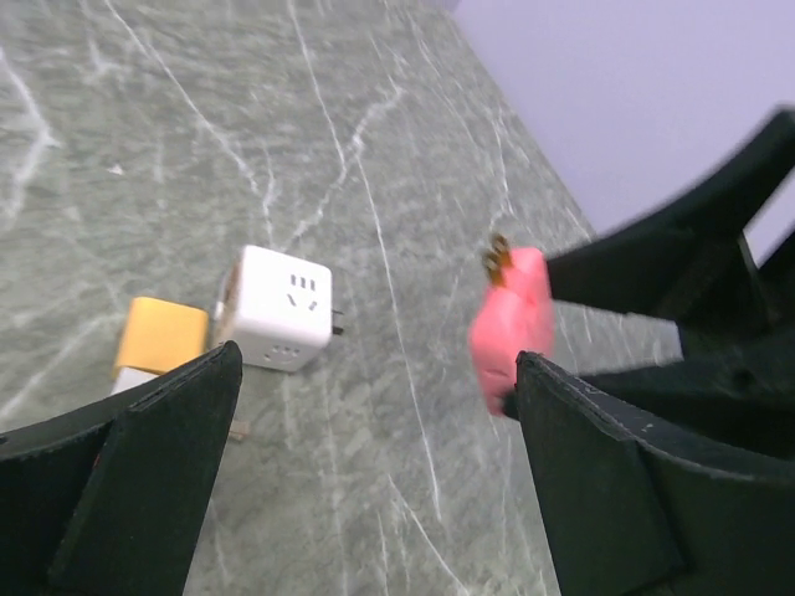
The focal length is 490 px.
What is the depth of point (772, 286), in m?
0.181
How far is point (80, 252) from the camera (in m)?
0.284
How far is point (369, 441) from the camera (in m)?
0.335
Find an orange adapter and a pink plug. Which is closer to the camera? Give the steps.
Orange adapter: at (163, 339), depth ~ 26.0 cm
Pink plug: at (512, 325), depth ~ 17.9 cm
Compare the depths: 17.9 < 26.0
Closer to the camera: pink plug
